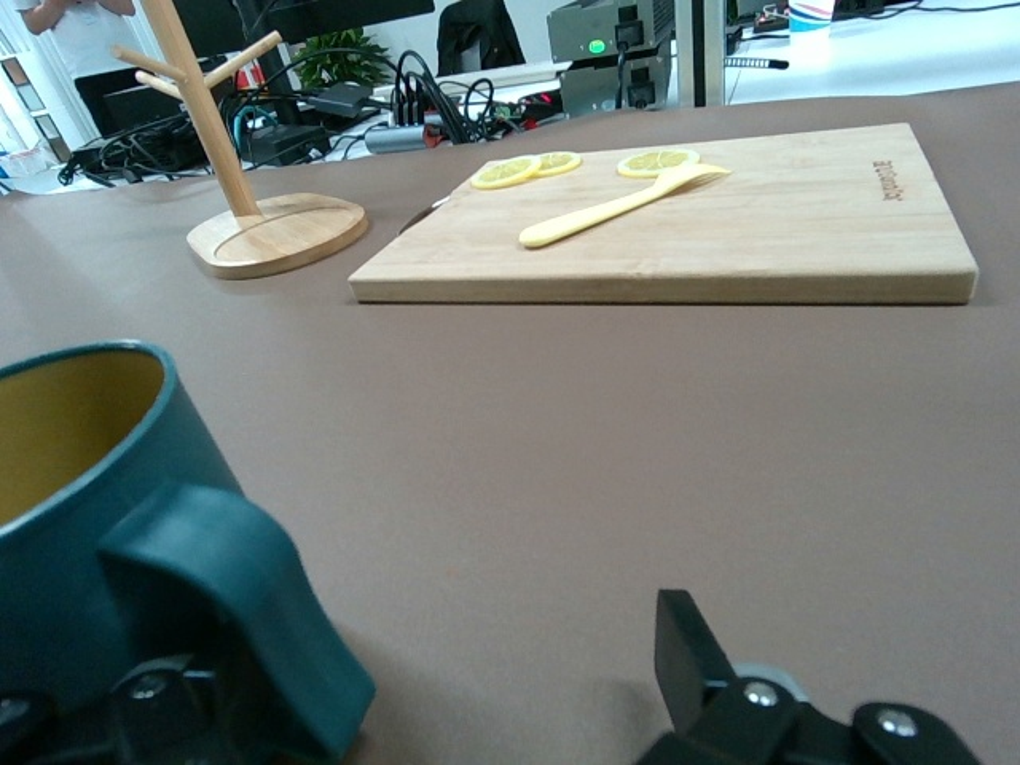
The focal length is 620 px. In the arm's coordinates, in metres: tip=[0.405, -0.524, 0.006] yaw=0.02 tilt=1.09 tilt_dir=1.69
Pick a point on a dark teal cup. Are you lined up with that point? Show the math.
Dark teal cup: at (136, 550)
Going straight down, the gripper lands at: (487, 654)
Gap right in the picture ≈ -0.044 m
Gap up in the picture ≈ -0.029 m, after correcting for the viewing angle (in raw pixels, the point is above the landing spot)
Picture right, in the arm's axes = (cos(yaw), sin(yaw)) = (cos(0.02), sin(0.02)) = (1.000, 0.020)
Picture up, in the arm's axes = (-sin(yaw), cos(yaw)) = (-0.020, 1.000)
Move = gap right × picture right + gap up × picture up = -0.044 × (1.000, 0.020) + (-0.029) × (-0.020, 1.000) = (-0.043, -0.030) m
New position = tip + move = (0.405, -0.524) + (-0.043, -0.030) = (0.362, -0.554) m
Distance to move = √((-0.043)² + (-0.030)²) = 0.052 m
Lined up (within 0.02 m)? 0.052 ≥ 0.02, so no
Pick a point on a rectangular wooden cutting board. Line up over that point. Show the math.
Rectangular wooden cutting board: at (831, 215)
Going straight down, the gripper lands at: (487, 654)
Gap right in the picture ≈ 0.186 m
Gap up in the picture ≈ 0.224 m
Picture right, in the arm's axes = (cos(yaw), sin(yaw)) = (cos(0.02), sin(0.02)) = (1.000, 0.020)
Picture up, in the arm's axes = (-sin(yaw), cos(yaw)) = (-0.020, 1.000)
Move = gap right × picture right + gap up × picture up = 0.186 × (1.000, 0.020) + 0.224 × (-0.020, 1.000) = (0.182, 0.228) m
New position = tip + move = (0.405, -0.524) + (0.182, 0.228) = (0.587, -0.296) m
Distance to move = √(0.182² + 0.228²) = 0.292 m
Lined up before the move (within 0.02 m)? 0.292 ≥ 0.02, so no
